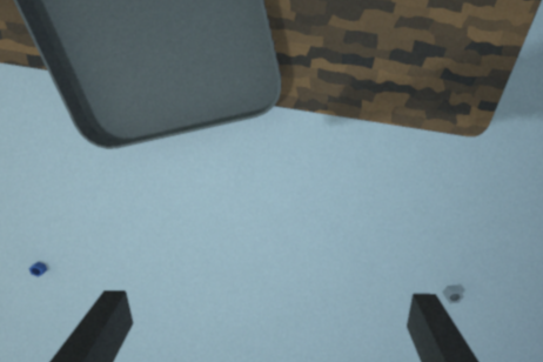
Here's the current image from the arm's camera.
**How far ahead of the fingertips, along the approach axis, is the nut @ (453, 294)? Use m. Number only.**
0.180

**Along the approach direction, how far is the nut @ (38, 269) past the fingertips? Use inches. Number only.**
7.0

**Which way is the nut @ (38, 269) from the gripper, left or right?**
left

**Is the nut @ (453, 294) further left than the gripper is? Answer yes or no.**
no

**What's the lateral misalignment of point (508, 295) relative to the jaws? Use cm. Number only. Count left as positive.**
-24.1

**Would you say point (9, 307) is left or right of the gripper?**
left

